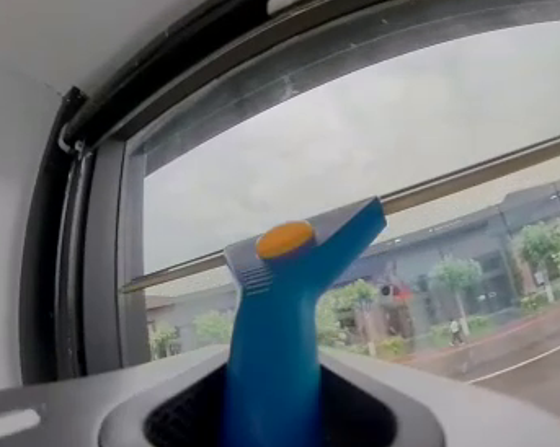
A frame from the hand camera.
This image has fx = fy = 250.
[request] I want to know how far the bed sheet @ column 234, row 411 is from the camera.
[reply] no bed sheet in this image
[request] Looking at this photo, what's the depth of the blue-handled squeegee @ column 271, row 372?
[reply] 7 centimetres
[request] What depth does the camera see the surface at column 368, row 62 at?
[reply] 26 centimetres
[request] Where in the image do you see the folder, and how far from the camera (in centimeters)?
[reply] not in the image
